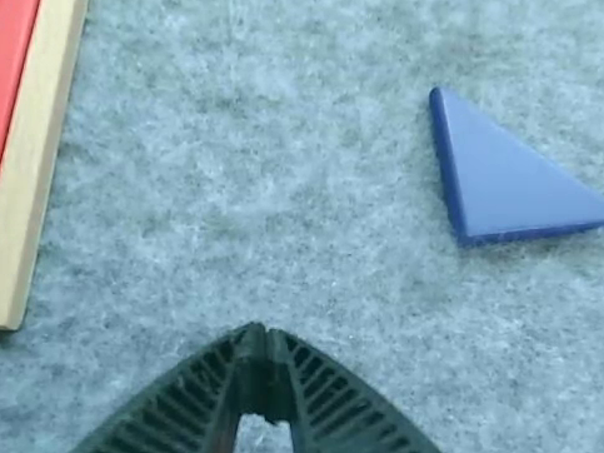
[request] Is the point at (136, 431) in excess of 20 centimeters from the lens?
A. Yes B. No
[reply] B. No
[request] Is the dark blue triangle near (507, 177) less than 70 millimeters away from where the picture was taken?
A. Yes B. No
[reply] B. No
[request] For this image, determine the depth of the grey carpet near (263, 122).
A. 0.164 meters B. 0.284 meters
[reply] A. 0.164 meters
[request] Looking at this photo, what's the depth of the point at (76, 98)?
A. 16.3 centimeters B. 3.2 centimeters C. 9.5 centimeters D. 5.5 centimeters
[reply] A. 16.3 centimeters
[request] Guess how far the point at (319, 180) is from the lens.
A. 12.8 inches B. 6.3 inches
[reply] B. 6.3 inches
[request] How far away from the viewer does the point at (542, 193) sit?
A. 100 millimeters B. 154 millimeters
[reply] B. 154 millimeters
